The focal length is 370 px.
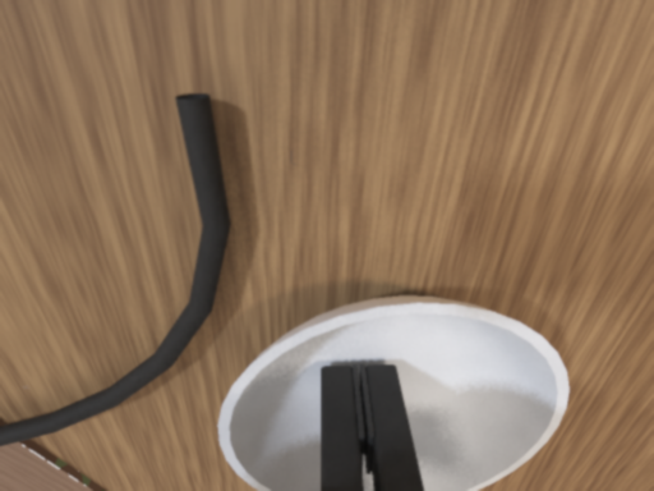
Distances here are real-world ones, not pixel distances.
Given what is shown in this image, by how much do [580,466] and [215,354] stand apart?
178mm

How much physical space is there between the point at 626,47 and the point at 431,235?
57mm

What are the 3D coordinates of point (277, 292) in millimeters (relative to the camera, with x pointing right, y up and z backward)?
(-14, -14, -108)

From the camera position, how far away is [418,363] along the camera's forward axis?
0.400 feet

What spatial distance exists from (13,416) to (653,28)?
0.701 ft

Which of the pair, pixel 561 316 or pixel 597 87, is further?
pixel 561 316

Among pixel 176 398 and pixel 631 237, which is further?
pixel 176 398

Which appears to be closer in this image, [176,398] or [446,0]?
[446,0]

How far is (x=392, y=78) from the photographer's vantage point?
7.9cm

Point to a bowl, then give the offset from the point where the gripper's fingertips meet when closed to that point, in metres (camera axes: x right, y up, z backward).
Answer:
(447, 386), offset (0.032, -0.005, -0.010)

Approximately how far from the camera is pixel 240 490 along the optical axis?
0.546 feet

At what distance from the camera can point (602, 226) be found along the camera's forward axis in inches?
4.03

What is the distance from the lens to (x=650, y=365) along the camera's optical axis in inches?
5.37

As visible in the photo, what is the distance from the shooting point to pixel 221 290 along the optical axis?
10.6cm

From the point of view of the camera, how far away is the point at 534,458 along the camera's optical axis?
0.548ft

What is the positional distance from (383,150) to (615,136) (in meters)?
0.056

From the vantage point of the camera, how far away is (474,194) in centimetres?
9.5

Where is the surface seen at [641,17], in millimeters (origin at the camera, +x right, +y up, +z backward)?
(65, 47, -76)
